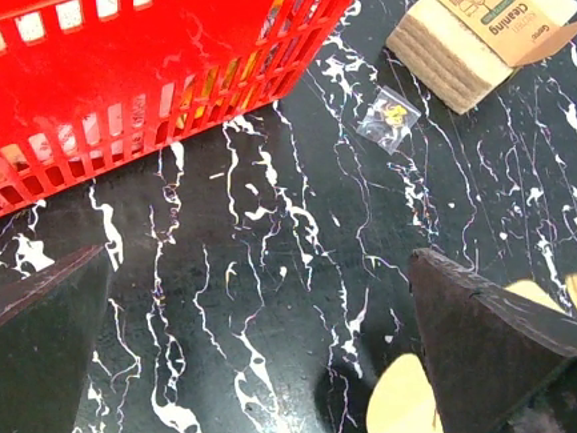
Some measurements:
Q1. What's the camera depth reading for point (x=179, y=300)?
A1. 36.2cm

Q2. Give me the depth of point (x=104, y=48).
A2. 22.7cm

Q3. When you look at this photo, can you tell me which of the two, point (x=13, y=44) or point (x=420, y=36), is positioned farther away from the camera that took it?
A3. point (x=420, y=36)

